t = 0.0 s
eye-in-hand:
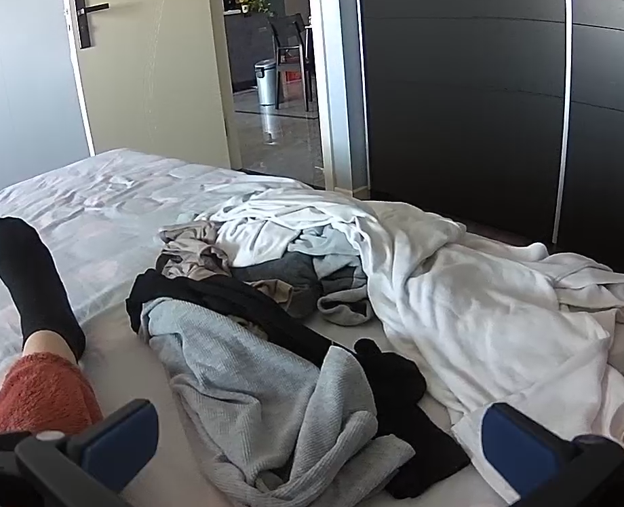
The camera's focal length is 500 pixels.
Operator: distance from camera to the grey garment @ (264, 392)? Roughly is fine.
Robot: Around 0.5 m.
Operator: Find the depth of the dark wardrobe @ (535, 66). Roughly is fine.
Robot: Roughly 1.4 m.
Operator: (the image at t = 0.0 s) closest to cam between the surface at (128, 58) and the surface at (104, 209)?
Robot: The surface at (104, 209) is nearer the lens.
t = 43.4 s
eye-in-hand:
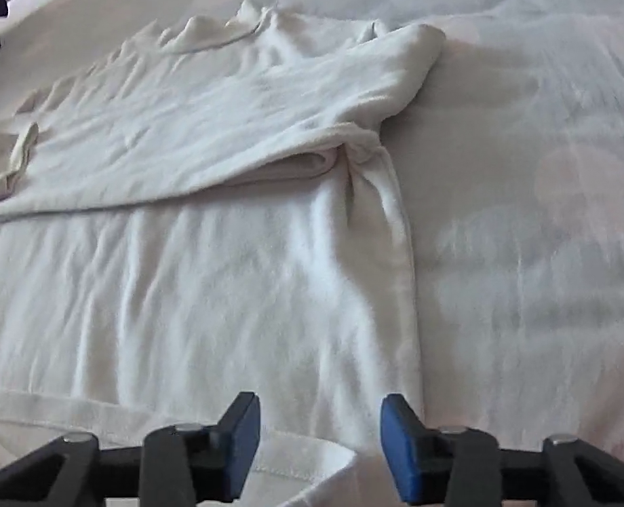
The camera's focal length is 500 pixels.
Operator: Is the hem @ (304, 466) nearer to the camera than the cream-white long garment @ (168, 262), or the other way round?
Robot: The closer one is the hem.
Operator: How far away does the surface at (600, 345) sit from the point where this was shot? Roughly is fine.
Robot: That's 0.2 m.
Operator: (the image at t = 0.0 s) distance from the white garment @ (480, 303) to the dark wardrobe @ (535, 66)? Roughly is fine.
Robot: Around 1.2 m.
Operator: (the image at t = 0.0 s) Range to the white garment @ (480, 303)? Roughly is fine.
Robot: Somewhere near 0.5 m.
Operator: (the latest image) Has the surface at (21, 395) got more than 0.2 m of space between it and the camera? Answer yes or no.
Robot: yes
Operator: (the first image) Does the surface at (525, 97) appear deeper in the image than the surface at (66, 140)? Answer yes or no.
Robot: no
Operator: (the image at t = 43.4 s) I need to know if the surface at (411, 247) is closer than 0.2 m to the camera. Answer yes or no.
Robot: no
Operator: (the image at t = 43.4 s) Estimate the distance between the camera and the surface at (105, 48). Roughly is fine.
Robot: The depth is 0.5 m.
